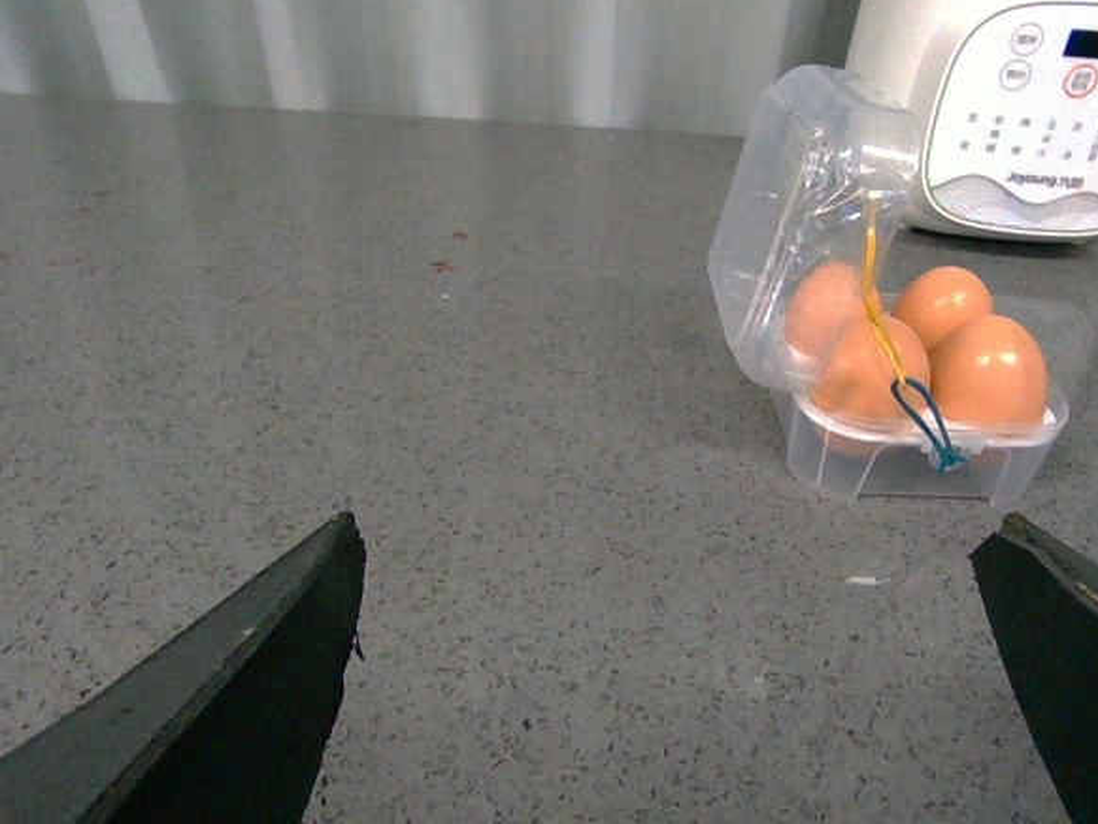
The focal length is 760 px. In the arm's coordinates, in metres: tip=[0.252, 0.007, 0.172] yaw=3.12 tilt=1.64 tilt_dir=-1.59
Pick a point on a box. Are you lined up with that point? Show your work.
Box: at (980, 457)
Where the gripper would land if it went straight down: below the picture
Offset right in the picture: about 0.126 m
Offset up in the picture: about 0.143 m
Picture right, in the arm's axes = (cos(yaw), sin(yaw)) = (cos(3.12), sin(3.12)) = (-1.000, 0.022)
Picture up, in the arm's axes = (-sin(yaw), cos(yaw)) = (-0.022, -1.000)
Move = offset right * picture right + offset up * picture up = 0.126 * (-1.000, 0.022) + 0.143 * (-0.022, -1.000) = (-0.129, -0.140) m
Target = tip + move = (0.252, 0.007) + (-0.129, -0.140) = (0.123, -0.133) m
Length of the move = sqrt((-0.129)^2 + (-0.140)^2) = 0.190 m
Lined up (within 0.02 m)? 0.190 >= 0.02, so no
